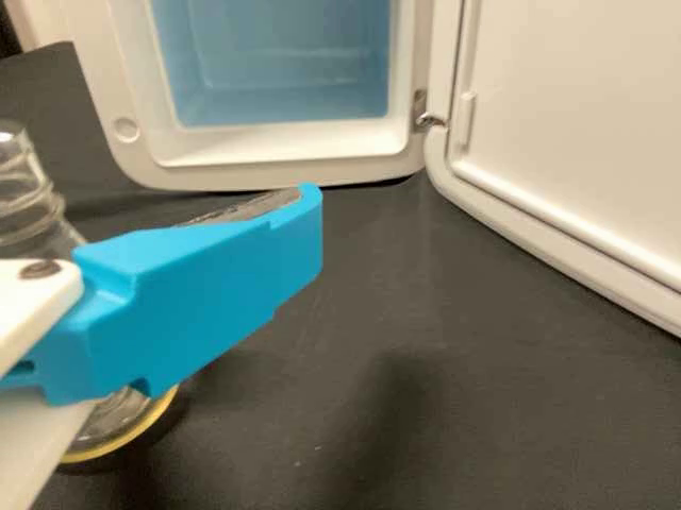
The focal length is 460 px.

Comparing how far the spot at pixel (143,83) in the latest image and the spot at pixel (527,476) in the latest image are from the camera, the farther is the spot at pixel (143,83) in the latest image.
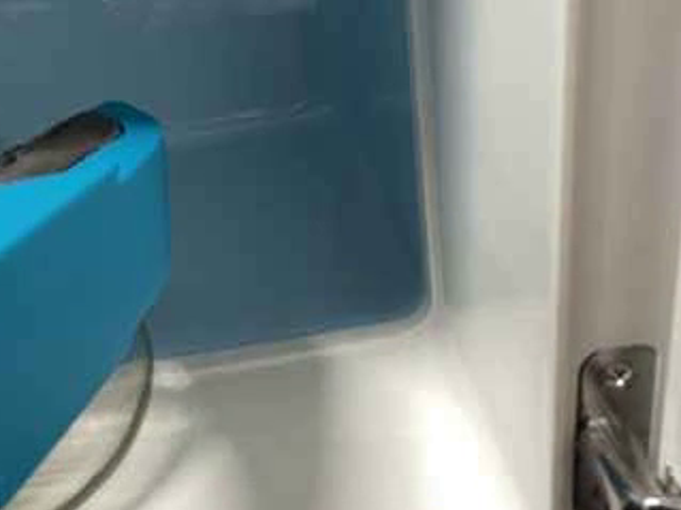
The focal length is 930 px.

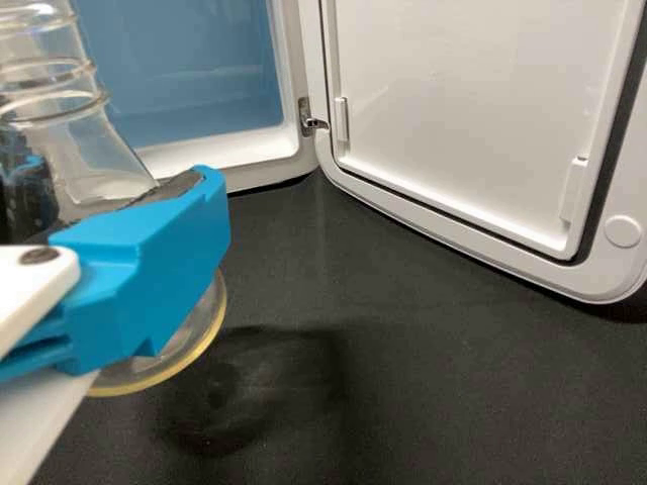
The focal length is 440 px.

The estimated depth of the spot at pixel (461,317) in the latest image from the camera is 254 millimeters.
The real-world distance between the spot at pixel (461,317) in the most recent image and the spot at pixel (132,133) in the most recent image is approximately 415 millimeters.
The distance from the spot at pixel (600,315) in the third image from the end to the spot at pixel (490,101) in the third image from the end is 148 millimeters.
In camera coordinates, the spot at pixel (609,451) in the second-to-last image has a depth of 148 millimeters.
